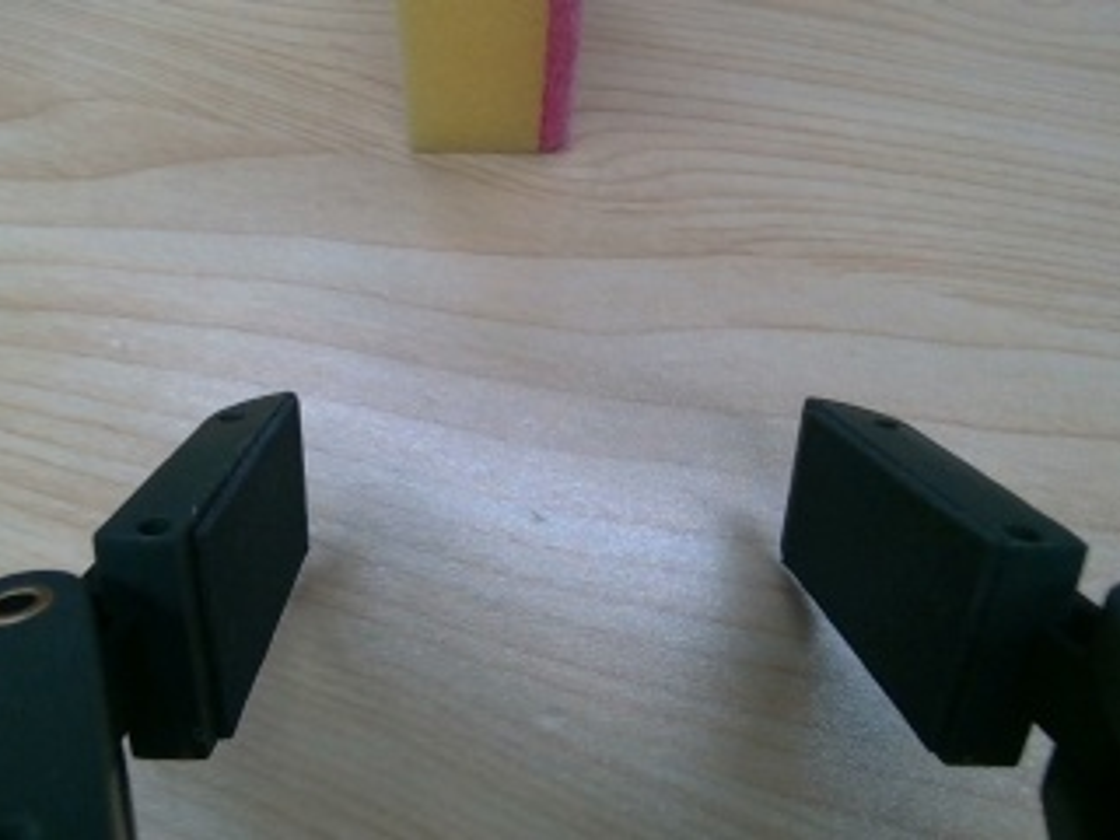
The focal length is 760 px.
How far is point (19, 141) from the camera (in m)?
0.153
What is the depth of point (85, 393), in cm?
12.4
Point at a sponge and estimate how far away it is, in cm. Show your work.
Location: (488, 47)
Opposite edges: (407, 75), (572, 75)
Span in the image = 572 - 407 = 165 px
True span: about 2.9 cm
Depth = focal length * true span / span in the image = 760 * 2.9 / 165 = 13.4 cm
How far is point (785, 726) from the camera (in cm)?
9.8
